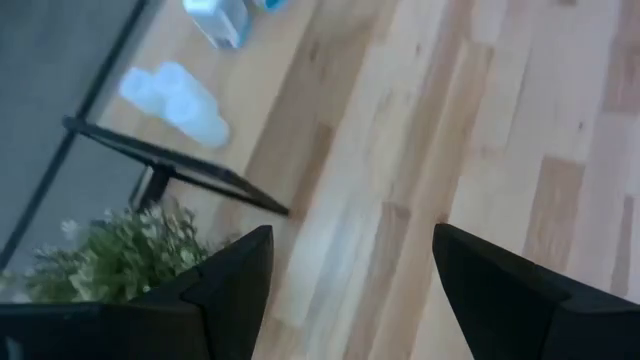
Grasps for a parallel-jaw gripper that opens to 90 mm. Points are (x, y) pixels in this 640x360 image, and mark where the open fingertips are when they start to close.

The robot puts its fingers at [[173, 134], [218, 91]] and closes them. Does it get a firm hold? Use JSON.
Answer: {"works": true}

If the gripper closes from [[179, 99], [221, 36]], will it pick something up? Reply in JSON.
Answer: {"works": false, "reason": "finger_hits_object"}

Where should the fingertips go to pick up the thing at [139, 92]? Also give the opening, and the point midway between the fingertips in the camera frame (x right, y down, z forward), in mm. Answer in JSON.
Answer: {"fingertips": [[153, 137], [200, 61]], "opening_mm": 86, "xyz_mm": [-139, -81, 306]}

